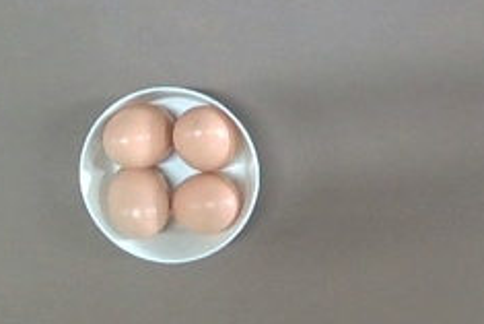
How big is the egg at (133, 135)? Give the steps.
True span ≈ 4.3 cm
Endpoints: (104, 135), (169, 135)
Span in pixels = 169 - 104 = 65 px
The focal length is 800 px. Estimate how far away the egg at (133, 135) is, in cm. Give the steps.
Depth = focal length · true span / span in pixels = 800 · 4.3 / 65 = 52.9 cm
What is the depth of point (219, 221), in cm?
53.0
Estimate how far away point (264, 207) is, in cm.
57.7
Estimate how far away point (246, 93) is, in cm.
56.6
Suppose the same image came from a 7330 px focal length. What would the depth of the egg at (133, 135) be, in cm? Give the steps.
Depth = focal length · true span / span in pixels = 7330 · 4.3 / 65 = 484.9 cm
